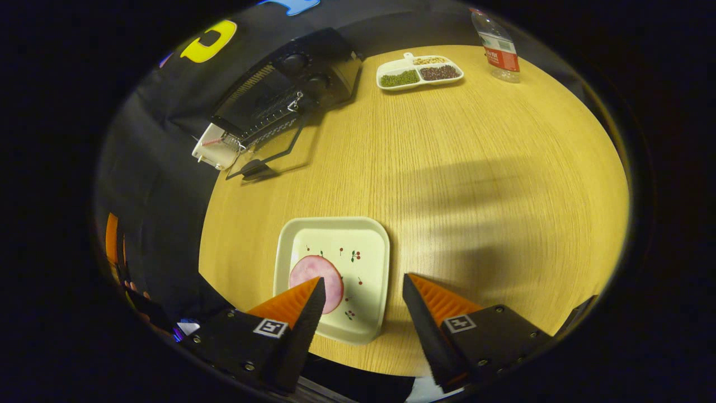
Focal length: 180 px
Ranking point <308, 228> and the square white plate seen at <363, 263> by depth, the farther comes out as point <308, 228>.
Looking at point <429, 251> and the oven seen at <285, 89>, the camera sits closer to point <429, 251>.
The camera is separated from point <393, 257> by 16.0 cm.
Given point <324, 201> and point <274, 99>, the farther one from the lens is point <274, 99>.
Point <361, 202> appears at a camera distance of 19.7 cm.
